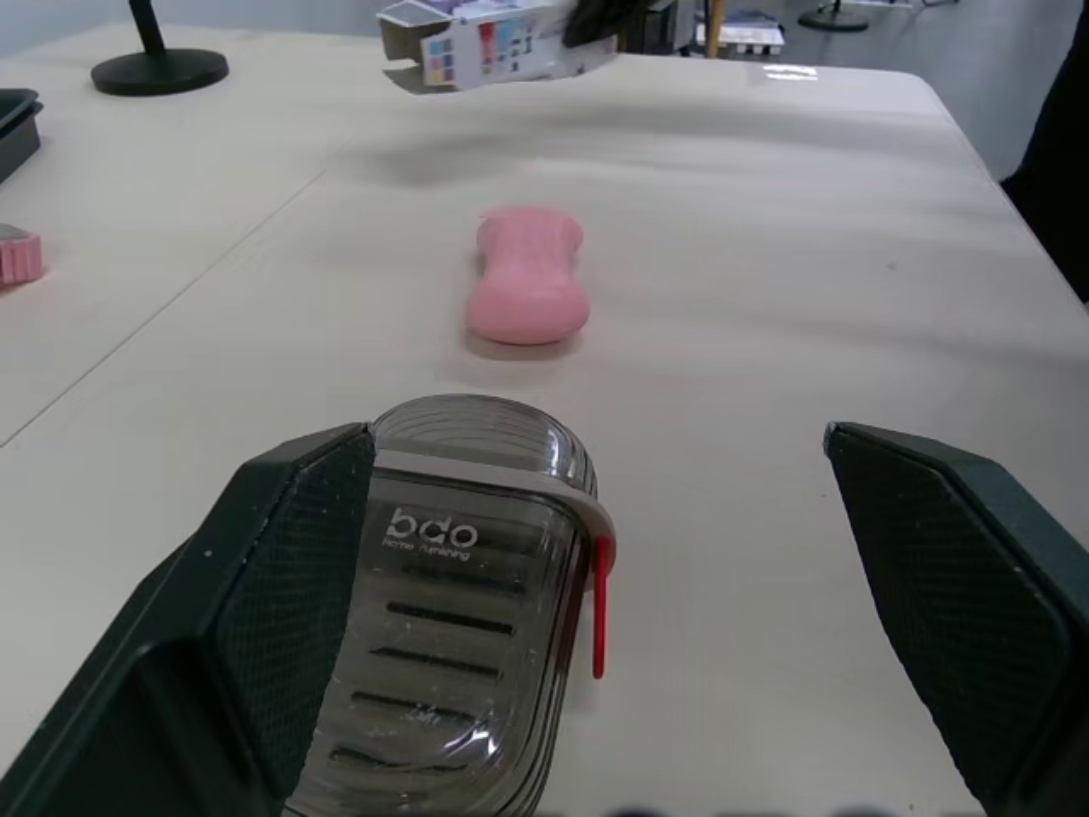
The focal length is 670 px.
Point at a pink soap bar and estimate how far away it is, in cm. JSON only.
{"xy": [21, 247], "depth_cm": 29.4}
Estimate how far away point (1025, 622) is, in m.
0.06
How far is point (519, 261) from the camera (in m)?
0.27
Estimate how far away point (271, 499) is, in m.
0.07
